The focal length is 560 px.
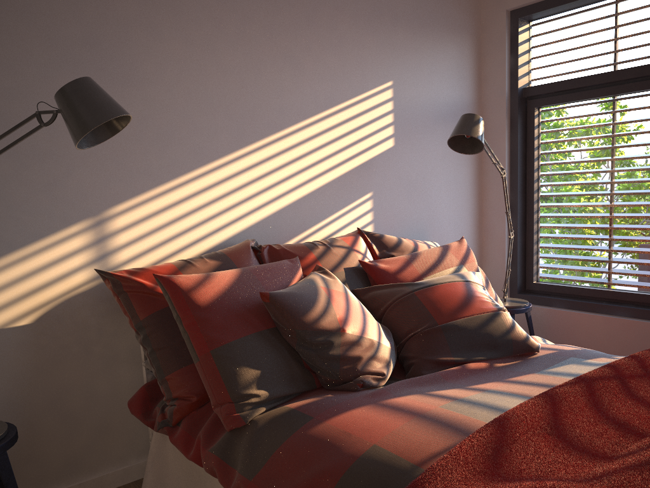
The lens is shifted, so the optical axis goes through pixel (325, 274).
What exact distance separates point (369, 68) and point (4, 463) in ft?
8.55

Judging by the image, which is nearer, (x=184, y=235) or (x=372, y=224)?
(x=184, y=235)

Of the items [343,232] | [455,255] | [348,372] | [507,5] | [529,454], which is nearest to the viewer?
[529,454]

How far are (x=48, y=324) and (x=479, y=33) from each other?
3.23 m

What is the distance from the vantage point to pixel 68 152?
223 centimetres

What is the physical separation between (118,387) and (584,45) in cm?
331

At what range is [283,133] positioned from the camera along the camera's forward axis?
287 cm

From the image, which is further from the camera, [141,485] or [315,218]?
[315,218]

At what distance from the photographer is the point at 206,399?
6.85 ft

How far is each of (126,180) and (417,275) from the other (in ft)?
4.59

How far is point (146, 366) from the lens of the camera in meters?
2.40

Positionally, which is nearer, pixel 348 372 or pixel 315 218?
pixel 348 372

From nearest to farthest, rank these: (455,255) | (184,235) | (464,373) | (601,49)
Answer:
1. (464,373)
2. (184,235)
3. (455,255)
4. (601,49)

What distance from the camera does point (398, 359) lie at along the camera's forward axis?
238cm

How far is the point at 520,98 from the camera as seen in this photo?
3.74 m

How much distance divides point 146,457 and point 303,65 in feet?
6.78

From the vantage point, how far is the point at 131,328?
2.45 metres

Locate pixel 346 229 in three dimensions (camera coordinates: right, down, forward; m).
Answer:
(0.12, -0.26, 3.19)

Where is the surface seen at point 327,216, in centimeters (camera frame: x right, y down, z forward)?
(2, -32, 310)

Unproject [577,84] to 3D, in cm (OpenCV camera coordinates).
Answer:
(156, -118, 347)

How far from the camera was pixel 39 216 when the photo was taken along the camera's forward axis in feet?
7.17

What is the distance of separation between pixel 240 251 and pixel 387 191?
121cm

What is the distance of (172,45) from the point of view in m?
2.46
